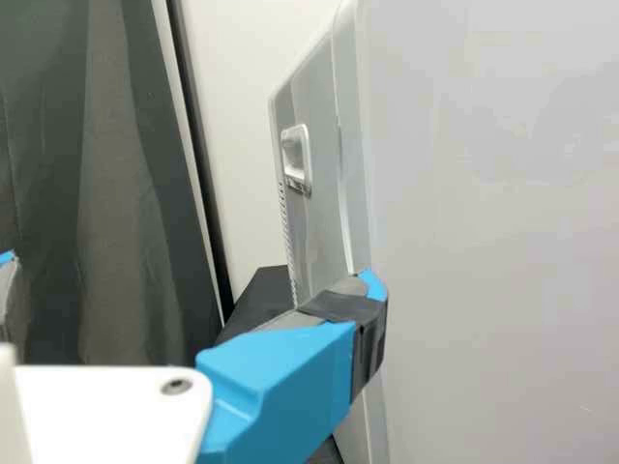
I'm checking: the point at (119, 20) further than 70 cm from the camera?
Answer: yep
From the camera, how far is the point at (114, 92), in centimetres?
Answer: 112.1
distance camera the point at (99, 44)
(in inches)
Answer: 43.1
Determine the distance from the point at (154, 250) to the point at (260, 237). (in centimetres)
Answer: 30.2
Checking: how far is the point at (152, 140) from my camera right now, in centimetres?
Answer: 117.3
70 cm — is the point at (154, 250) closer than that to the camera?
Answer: nope
